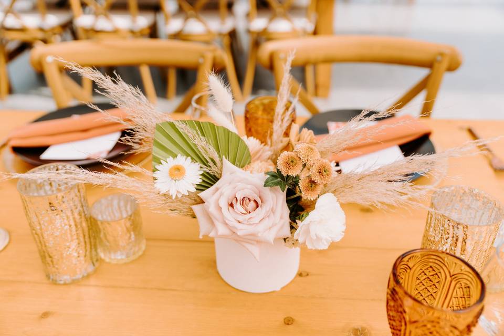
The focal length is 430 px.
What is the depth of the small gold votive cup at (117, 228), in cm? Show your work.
Edge pixels: (112, 194), (125, 263)
Actual size ≈ 11.3 cm
Size in the image = sqrt((125 - 112)^2 + (263 - 194)^2) = 70 px
Distance = focal length * actual size / size in the image = 430 * 11.3 / 70 = 69.4 cm
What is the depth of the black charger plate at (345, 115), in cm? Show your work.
Edge pixels: (305, 121), (420, 176)
Actual size ≈ 30.7 cm
Size in the image = sqrt((420 - 305)^2 + (176 - 121)^2) = 127 px
Distance = focal length * actual size / size in the image = 430 * 30.7 / 127 = 103.9 cm
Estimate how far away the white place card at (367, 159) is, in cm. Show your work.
Edge pixels: (339, 170), (402, 151)
Actual size ≈ 13.2 cm
Size in the image = sqrt((402 - 339)^2 + (170 - 151)^2) = 66 px
Distance = focal length * actual size / size in the image = 430 * 13.2 / 66 = 86.0 cm
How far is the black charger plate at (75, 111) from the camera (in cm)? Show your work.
Edge pixels: (13, 151), (130, 147)
Actual size ≈ 25.0 cm
Size in the image = sqrt((130 - 13)^2 + (151 - 147)^2) = 117 px
Distance = focal length * actual size / size in the image = 430 * 25.0 / 117 = 91.9 cm
